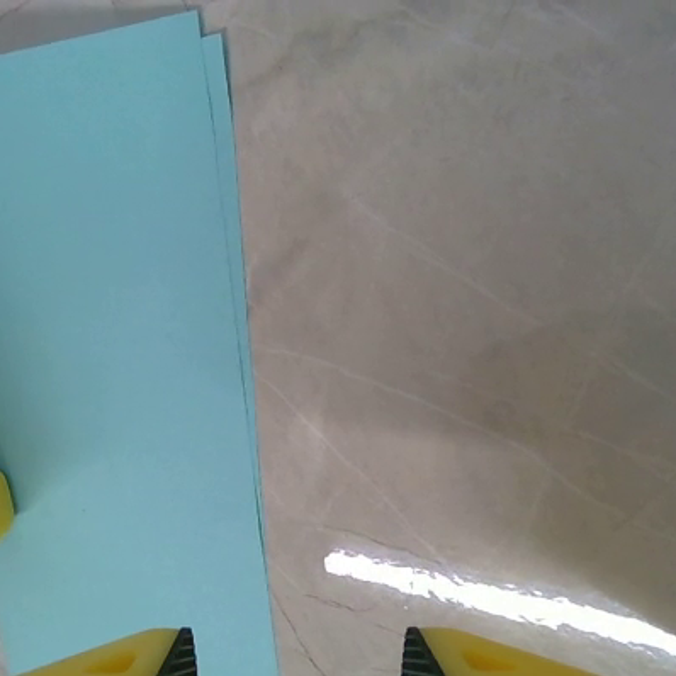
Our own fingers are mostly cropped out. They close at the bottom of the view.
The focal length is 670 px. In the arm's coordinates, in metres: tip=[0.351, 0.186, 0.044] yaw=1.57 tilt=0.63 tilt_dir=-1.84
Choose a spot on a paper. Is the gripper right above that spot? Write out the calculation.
Paper: at (67, 169)
Going straight down, the gripper lands at: (403, 561)
Error right in the picture: about -0.077 m
Error up in the picture: about 0.069 m
Picture right, in the arm's axes = (cos(yaw), sin(yaw)) = (cos(1.57), sin(1.57)) = (0.001, 1.000)
Picture up, in the arm's axes = (-sin(yaw), cos(yaw)) = (-1.000, 0.001)
Move = error right * picture right + error up * picture up = -0.077 * (0.001, 1.000) + 0.069 * (-1.000, 0.001) = (-0.069, -0.077) m
Goal = tip + move = (0.351, 0.186) + (-0.069, -0.077) = (0.282, 0.109) m
Distance to move = sqrt((-0.069)^2 + (-0.077)^2) = 0.103 m
Lined up (within 0.02 m)? 0.103 >= 0.02, so no
